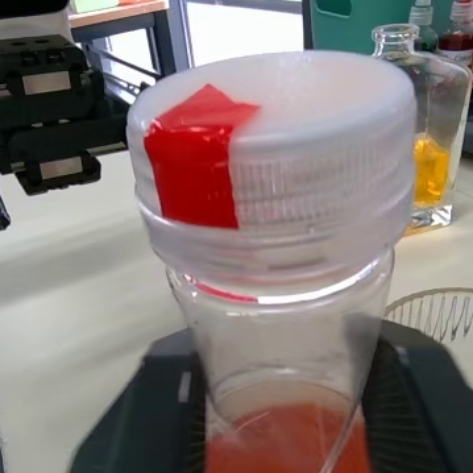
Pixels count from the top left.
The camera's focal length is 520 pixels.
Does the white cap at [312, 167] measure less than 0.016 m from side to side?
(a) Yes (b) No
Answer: b
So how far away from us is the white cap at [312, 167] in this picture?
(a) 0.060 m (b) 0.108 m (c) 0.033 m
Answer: a
